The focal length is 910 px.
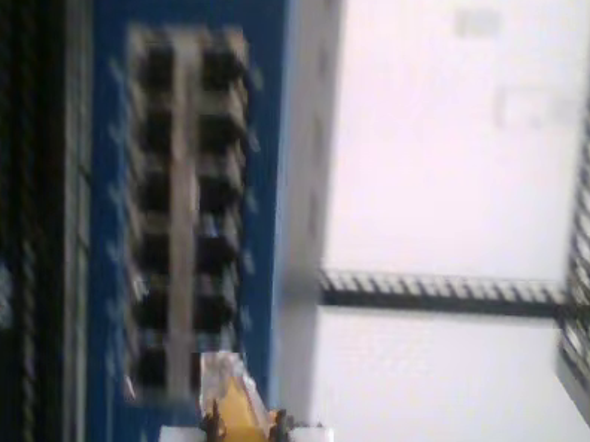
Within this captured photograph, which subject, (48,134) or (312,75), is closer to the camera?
(48,134)

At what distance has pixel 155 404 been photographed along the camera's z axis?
207mm

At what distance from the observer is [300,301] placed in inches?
10.72

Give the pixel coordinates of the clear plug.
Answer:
(225, 380)

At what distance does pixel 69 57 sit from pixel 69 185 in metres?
0.027

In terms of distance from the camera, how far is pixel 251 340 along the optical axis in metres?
0.203

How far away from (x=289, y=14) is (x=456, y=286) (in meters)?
0.743

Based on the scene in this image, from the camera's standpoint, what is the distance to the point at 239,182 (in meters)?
0.198

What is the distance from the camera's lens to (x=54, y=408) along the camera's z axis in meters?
0.199

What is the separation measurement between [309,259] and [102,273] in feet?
0.379

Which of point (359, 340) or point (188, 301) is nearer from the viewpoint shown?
point (188, 301)

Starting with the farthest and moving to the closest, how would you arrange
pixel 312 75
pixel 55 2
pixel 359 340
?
pixel 359 340
pixel 312 75
pixel 55 2

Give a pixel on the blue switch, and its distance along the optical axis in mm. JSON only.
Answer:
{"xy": [112, 168], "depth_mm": 199}

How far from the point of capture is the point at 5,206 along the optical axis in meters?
0.192

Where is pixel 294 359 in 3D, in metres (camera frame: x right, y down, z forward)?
(0.000, 0.041, 0.266)

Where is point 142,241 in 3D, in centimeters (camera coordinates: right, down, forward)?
(-3.4, 0.5, 20.2)

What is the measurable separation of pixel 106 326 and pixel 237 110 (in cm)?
5.7

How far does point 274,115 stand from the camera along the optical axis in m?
0.195

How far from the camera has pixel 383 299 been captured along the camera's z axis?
2.962 feet
